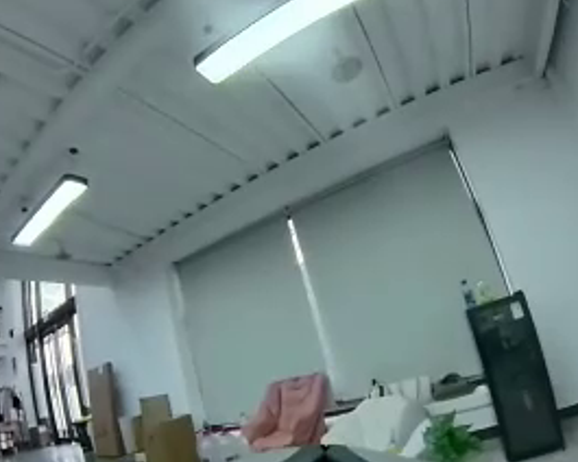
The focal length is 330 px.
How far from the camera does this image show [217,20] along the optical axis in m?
1.784

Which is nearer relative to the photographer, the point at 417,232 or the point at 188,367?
the point at 417,232

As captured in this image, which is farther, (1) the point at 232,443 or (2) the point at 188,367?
(2) the point at 188,367

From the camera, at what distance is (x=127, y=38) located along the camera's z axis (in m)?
1.664

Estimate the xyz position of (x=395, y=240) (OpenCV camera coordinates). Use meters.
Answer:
(0.961, 0.076, 2.889)

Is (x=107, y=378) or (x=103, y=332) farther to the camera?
(x=103, y=332)

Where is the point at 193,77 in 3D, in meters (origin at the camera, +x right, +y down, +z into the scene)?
(-0.639, -1.026, 2.130)

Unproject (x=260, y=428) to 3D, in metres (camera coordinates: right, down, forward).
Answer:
(-0.276, 1.694, 2.549)

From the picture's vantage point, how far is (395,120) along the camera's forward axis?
9.353 feet

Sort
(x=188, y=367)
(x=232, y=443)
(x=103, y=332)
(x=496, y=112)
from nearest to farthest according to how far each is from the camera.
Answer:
(x=496, y=112), (x=232, y=443), (x=188, y=367), (x=103, y=332)

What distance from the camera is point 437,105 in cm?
269.9

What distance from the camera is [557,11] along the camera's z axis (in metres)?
1.709

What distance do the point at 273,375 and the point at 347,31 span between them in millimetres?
3072

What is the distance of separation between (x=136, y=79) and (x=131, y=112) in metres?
0.304

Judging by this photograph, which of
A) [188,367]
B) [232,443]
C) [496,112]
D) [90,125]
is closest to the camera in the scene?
[90,125]

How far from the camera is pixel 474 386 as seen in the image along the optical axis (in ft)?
7.142

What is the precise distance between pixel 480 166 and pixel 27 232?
386.0 cm

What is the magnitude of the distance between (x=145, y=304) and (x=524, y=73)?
15.824 feet

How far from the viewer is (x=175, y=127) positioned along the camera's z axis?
2.522 meters

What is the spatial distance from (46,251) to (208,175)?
229.1 cm

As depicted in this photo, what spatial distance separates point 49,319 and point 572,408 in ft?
25.510

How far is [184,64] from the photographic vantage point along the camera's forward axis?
79.34 inches

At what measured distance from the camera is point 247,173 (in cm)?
339.4
